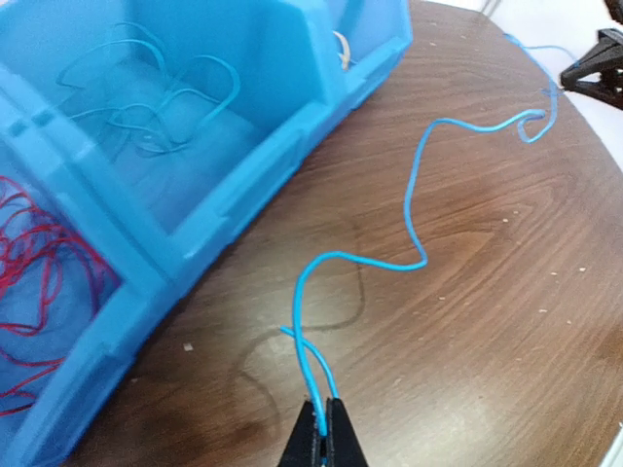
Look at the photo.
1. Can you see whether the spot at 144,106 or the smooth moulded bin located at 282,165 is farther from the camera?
the spot at 144,106
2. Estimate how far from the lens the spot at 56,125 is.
86 mm
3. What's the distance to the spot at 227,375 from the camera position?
170 mm
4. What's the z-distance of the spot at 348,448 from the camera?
64 mm
